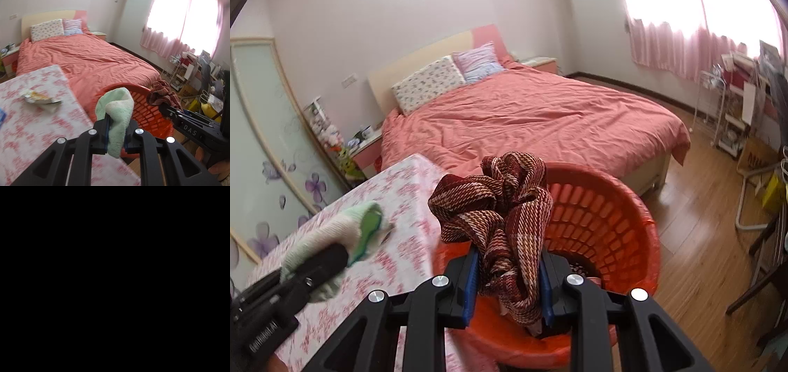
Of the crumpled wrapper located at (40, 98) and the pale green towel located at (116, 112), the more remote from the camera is the crumpled wrapper.
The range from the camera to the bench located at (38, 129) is nineteen centimetres.
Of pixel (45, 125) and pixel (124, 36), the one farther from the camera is pixel (124, 36).
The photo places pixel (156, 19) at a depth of one hundred seventy-eight centimetres.
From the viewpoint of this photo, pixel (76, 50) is one hundred seventeen centimetres away.
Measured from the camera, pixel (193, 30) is one hundred twenty-eight centimetres away.
